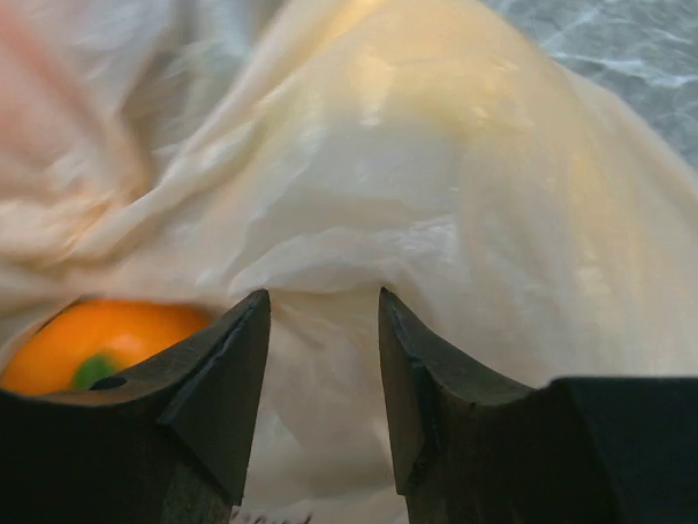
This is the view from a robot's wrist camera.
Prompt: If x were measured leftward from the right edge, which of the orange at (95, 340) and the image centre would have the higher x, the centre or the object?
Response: The object.

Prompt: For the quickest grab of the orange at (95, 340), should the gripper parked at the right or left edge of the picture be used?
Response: Left.

